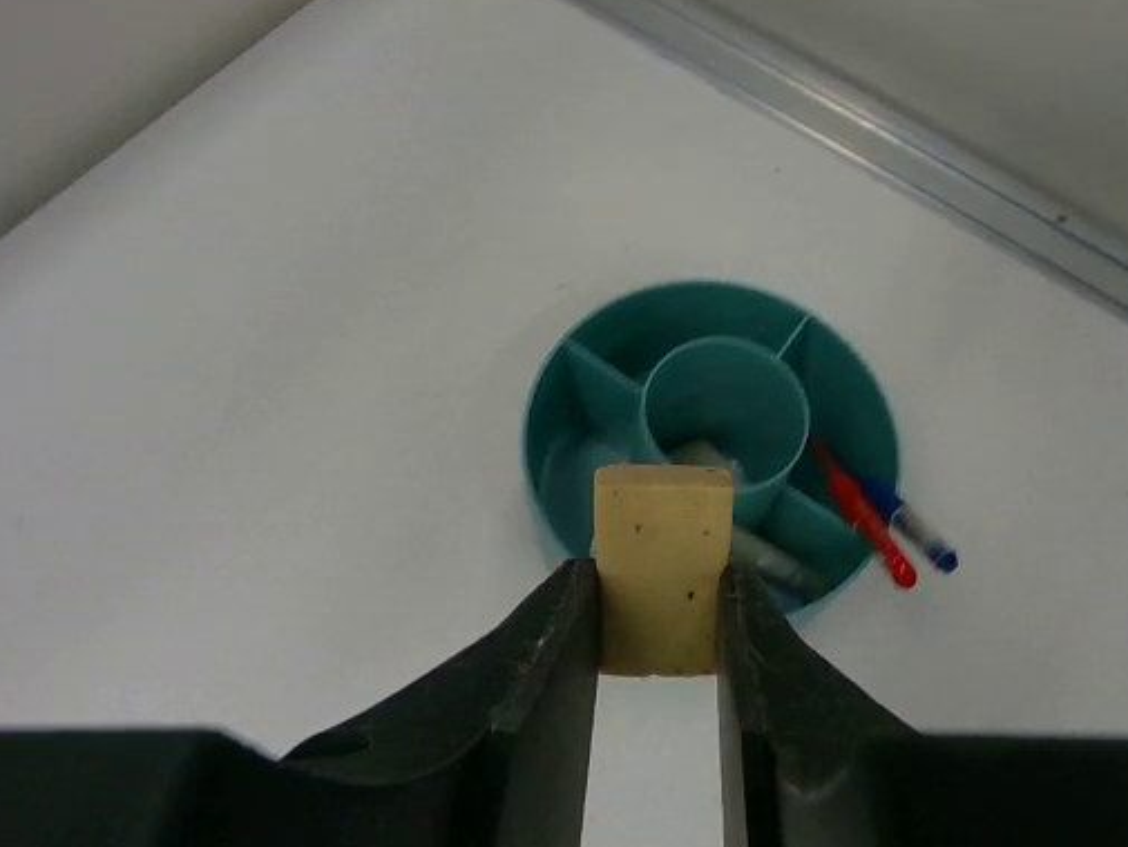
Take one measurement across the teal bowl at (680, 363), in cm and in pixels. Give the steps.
True size ≈ 14.8 cm
Opposite edges: (530, 395), (896, 480)
Size in pixels = √((896 − 530)² + (480 − 395)²) = 376 px
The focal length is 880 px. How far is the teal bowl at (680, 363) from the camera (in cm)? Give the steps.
Distance = focal length × true size ÷ size in pixels = 880 × 14.8 ÷ 376 = 34.6 cm
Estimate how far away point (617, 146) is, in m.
0.507
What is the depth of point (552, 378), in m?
0.350
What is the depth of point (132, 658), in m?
0.368
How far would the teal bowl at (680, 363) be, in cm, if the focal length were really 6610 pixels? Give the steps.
Distance = focal length × true size ÷ size in pixels = 6610 × 14.8 ÷ 376 = 260.2 cm
